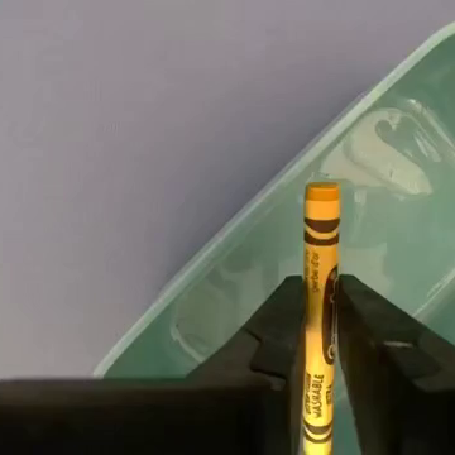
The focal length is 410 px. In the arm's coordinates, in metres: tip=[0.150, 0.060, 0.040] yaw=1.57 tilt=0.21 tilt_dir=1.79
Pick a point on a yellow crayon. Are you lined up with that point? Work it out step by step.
Yellow crayon: at (319, 303)
Spot straight below the gripper: (289, 236)
Offset right in the picture ≈ -0.004 m
Offset up in the picture ≈ 0.003 m
Picture right, in the arm's axes = (cos(yaw), sin(yaw)) = (cos(1.57), sin(1.57)) = (0.001, 1.000)
Picture up, in the arm's axes = (-sin(yaw), cos(yaw)) = (-1.000, 0.001)
Move = offset right * picture right + offset up * picture up = -0.004 * (0.001, 1.000) + 0.003 * (-1.000, 0.001) = (-0.003, -0.004) m
New position = tip + move = (0.150, 0.060) + (-0.003, -0.004) = (0.147, 0.056) m
Length of the move = sqrt((-0.003)^2 + (-0.004)^2) = 0.005 m
Lined up (within 0.02 m)? 0.005 < 0.02, so yes
